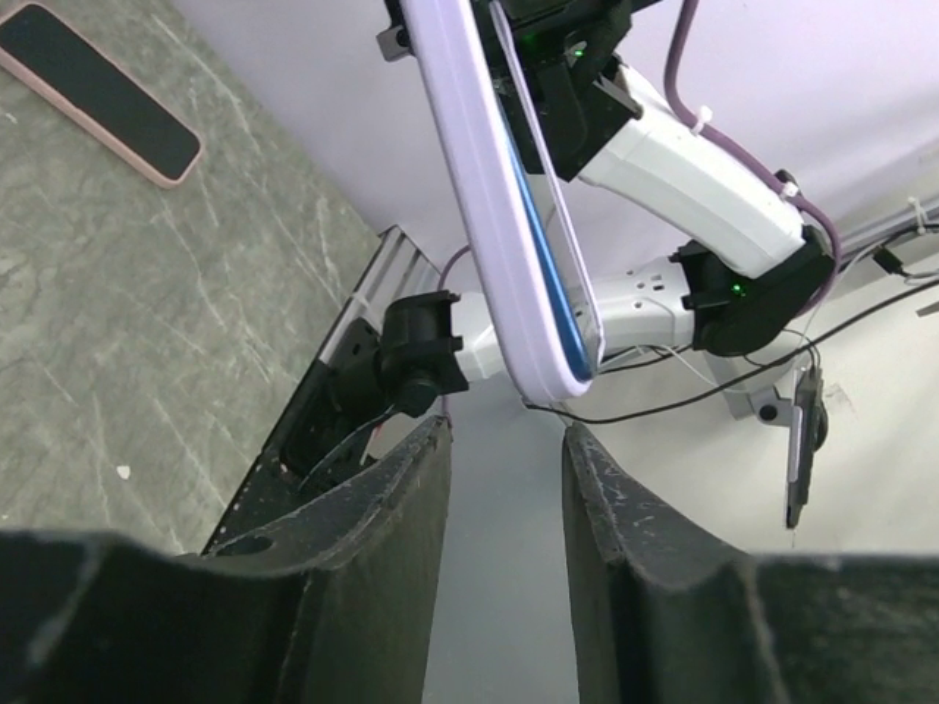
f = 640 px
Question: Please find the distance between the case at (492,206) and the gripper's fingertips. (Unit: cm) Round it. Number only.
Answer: 5

